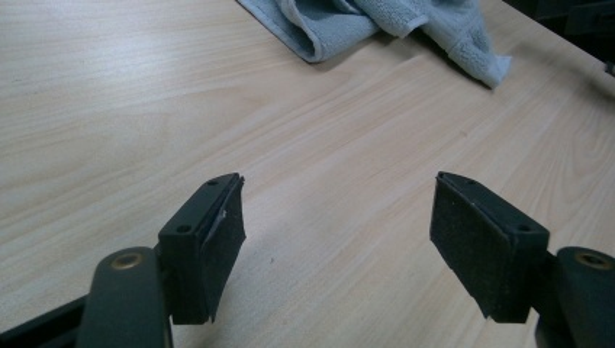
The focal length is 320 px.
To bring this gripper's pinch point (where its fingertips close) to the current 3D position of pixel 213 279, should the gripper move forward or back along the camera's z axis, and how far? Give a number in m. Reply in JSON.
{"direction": "back", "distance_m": 0.039}

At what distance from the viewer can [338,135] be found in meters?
0.195

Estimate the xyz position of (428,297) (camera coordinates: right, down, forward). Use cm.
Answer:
(5.7, 5.8, 14.8)

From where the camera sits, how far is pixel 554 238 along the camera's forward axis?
19.9cm

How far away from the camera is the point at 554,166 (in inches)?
9.84

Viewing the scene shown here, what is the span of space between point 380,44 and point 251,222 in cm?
21.6

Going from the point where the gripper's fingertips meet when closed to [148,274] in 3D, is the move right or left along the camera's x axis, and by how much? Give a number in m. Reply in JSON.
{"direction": "left", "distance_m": 0.041}

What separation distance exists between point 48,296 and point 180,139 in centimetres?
8.3

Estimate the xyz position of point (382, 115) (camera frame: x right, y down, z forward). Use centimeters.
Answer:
(5.2, -4.1, 22.1)

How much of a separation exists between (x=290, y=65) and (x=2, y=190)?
16.9cm

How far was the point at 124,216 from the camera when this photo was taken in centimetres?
12.9

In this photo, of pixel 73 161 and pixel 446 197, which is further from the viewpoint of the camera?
pixel 73 161

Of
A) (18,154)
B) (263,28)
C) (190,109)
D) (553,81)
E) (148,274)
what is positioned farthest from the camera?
(553,81)

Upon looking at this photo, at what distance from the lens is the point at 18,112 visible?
142mm

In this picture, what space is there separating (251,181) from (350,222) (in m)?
0.054

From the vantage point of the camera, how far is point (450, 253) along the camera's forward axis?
9.1 centimetres

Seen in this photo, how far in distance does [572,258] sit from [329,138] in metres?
0.140

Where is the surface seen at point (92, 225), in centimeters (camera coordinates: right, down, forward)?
(-8.5, 2.0, 12.3)

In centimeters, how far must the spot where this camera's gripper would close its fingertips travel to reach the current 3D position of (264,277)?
4.9

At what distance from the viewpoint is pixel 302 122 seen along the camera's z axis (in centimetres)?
19.3

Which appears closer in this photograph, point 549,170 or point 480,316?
point 480,316

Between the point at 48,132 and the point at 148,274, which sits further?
the point at 48,132

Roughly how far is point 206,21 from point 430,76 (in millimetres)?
188

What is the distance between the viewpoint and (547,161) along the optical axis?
251mm

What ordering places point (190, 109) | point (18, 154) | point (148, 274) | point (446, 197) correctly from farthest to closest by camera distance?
point (190, 109) > point (18, 154) > point (446, 197) > point (148, 274)

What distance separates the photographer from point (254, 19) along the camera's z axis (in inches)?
9.63

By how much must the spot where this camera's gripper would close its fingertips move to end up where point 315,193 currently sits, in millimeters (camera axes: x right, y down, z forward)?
(-6, 3, 51)
